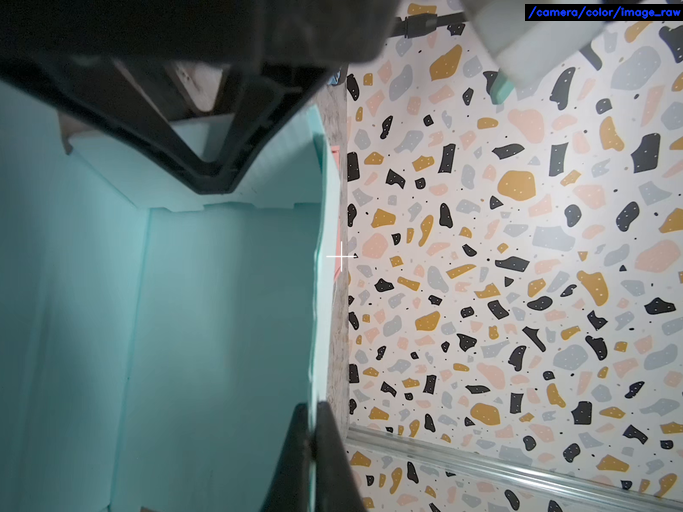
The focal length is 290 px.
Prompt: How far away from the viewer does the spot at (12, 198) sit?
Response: 8 centimetres

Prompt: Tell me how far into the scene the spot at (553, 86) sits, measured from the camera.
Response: 54 centimetres

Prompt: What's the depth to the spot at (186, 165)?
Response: 9 centimetres

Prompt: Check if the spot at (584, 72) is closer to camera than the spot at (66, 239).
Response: no

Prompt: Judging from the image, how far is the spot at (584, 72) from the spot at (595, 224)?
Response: 25 centimetres

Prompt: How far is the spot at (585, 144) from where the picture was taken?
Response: 56 centimetres

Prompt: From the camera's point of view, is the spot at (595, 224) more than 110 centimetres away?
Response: no

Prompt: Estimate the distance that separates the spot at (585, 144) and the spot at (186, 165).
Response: 69 centimetres

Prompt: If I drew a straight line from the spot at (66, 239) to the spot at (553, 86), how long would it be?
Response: 70 centimetres

